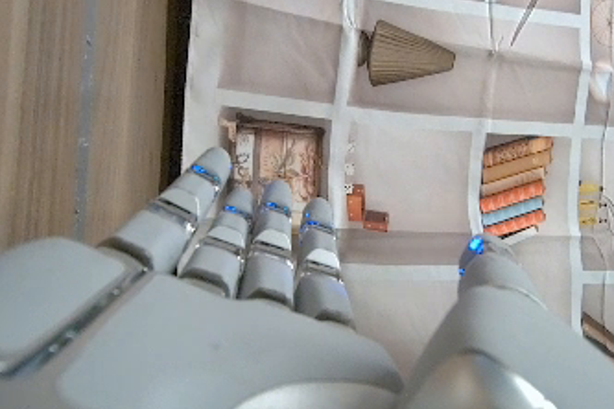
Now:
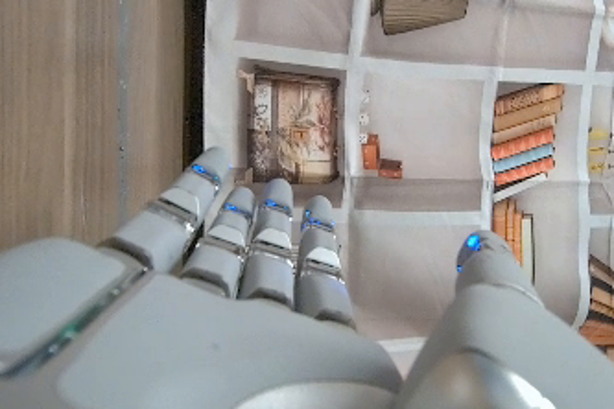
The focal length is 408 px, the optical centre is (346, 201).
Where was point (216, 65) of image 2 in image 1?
[197, 113]
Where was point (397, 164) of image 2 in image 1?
[383, 216]
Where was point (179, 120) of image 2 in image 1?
[156, 169]
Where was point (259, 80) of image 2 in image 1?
[241, 128]
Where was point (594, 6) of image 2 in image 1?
[581, 61]
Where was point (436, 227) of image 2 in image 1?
[423, 282]
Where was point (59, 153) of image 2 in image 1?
out of view
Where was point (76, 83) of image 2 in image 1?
[18, 150]
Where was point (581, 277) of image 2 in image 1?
[575, 336]
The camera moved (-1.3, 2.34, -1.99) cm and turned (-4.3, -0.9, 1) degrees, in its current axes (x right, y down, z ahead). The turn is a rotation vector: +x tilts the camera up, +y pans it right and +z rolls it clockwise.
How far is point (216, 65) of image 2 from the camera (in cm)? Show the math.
Match in image 1: (197, 113)
Lens distortion: small, but non-square pixels can throw off triangulation
Depth by eye ≈ 50.1 cm
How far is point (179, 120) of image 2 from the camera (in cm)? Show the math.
Match in image 1: (156, 169)
Lens distortion: small, but non-square pixels can throw off triangulation
Depth by eye ≈ 48.5 cm
